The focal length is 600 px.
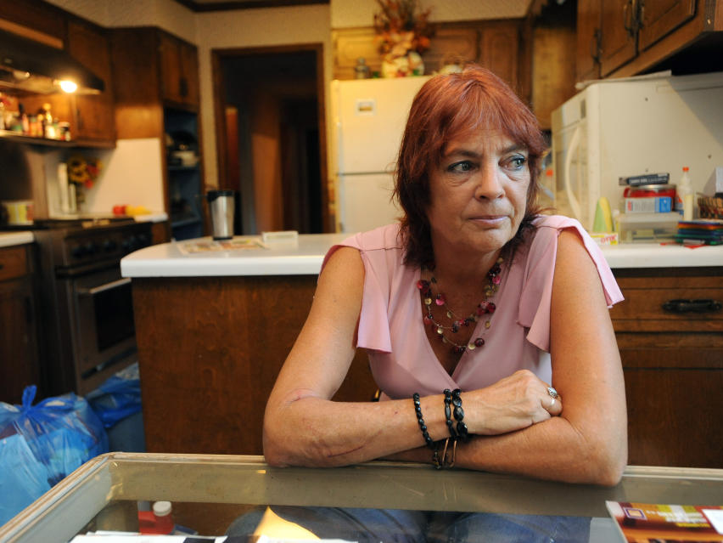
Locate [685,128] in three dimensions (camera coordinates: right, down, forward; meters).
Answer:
(1.18, -0.52, 2.18)

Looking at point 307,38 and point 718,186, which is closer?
point 718,186

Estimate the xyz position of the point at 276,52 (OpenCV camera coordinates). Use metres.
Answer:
(-0.76, -1.96, 5.37)

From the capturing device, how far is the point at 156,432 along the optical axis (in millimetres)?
1843

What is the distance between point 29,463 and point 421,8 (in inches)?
167

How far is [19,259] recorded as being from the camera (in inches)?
121

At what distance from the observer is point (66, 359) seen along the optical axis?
328 cm

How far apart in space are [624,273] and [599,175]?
0.76 m

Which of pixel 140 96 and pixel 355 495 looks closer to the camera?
pixel 355 495

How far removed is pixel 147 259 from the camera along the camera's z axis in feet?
5.91

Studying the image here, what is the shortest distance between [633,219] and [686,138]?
561 millimetres

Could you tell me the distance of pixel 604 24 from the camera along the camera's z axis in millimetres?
2643

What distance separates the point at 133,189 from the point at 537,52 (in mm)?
3314

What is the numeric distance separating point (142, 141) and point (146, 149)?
2.6 inches

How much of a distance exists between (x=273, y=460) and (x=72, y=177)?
4.22 m

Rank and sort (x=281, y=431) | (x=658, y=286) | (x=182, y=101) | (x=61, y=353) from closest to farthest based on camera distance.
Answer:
(x=281, y=431) < (x=658, y=286) < (x=61, y=353) < (x=182, y=101)

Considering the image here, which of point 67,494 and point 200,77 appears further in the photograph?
point 200,77

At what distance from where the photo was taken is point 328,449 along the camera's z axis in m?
0.88

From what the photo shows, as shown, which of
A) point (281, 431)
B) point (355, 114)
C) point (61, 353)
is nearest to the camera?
point (281, 431)

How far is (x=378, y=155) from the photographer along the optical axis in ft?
14.0

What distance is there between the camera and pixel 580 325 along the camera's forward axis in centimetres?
102

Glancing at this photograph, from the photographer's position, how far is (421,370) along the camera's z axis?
1.15m

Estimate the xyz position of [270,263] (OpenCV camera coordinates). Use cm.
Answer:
(-27, -2, 177)
